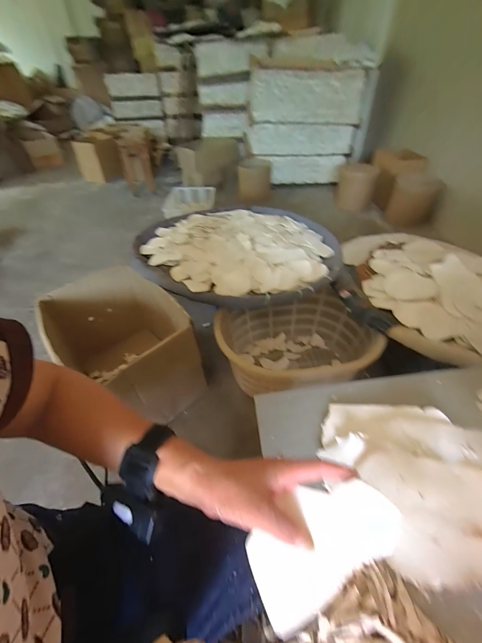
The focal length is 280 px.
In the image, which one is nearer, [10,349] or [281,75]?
[10,349]

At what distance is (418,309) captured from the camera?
92.0 cm

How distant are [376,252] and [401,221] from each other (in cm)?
101.6

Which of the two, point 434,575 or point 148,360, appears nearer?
point 434,575

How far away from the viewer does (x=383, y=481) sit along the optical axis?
0.340 meters

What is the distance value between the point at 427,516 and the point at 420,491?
0.082 ft

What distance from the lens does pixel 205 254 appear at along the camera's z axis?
1179 mm

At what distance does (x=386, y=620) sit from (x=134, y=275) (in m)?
1.130

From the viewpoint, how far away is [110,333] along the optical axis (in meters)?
1.262

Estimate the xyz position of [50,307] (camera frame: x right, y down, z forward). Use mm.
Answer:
(-771, -56, 1140)

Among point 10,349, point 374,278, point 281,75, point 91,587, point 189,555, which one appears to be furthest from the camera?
point 281,75

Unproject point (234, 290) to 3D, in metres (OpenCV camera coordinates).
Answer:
(-0.024, -0.115, 1.031)

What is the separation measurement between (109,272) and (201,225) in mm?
542

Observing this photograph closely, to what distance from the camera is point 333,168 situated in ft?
8.006

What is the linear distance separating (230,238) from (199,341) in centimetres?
50.2

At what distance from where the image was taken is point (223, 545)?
35.2 cm

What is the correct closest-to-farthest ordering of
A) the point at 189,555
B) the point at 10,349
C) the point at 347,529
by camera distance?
the point at 10,349
the point at 347,529
the point at 189,555

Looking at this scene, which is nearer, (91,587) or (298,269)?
(91,587)

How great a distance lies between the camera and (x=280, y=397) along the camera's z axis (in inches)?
19.09

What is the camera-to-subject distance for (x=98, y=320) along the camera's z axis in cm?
122.2

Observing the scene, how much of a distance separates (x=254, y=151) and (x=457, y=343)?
233.4cm

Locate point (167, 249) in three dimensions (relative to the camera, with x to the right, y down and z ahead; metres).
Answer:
(-0.327, -0.321, 1.247)

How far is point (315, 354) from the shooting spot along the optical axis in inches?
47.72
